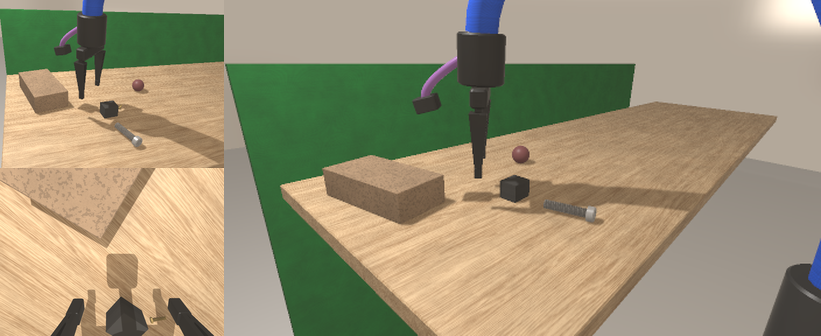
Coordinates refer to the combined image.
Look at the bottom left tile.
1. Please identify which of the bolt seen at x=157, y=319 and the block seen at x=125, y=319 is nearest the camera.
block
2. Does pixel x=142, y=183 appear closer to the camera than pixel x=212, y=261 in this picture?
Yes
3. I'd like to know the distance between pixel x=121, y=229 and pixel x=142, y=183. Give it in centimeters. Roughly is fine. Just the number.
6
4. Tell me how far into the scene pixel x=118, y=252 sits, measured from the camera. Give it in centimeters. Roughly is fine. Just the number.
16
